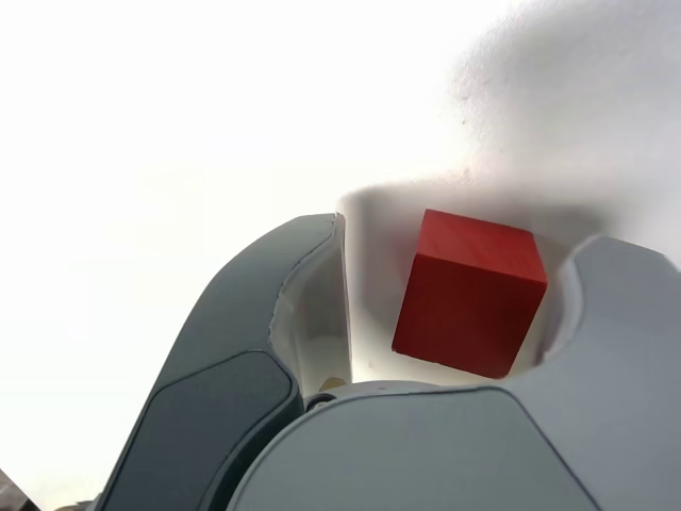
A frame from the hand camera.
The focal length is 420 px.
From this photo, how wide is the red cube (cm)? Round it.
4 centimeters
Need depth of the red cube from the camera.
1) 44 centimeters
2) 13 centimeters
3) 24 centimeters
2
